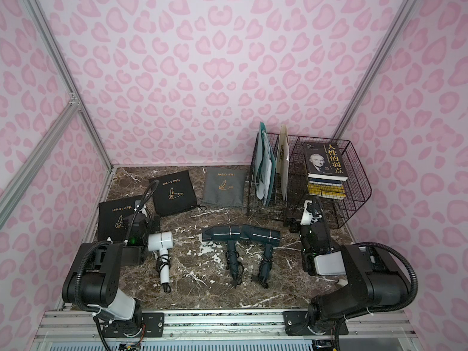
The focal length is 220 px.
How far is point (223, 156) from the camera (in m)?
1.244
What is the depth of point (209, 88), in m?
0.956
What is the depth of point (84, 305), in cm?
48.1
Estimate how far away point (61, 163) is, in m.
0.888
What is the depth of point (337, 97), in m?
0.980
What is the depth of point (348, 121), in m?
1.029
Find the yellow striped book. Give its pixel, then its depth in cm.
(332, 188), 97.2 cm
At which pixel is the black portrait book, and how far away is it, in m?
(323, 160), 0.935 m
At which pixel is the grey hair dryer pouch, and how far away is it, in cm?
(222, 186), 113.5 cm
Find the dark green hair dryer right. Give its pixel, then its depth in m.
(270, 236), 0.893 m
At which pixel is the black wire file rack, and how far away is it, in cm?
(320, 180), 88.8 cm
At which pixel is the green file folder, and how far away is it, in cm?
(265, 181), 92.1 cm
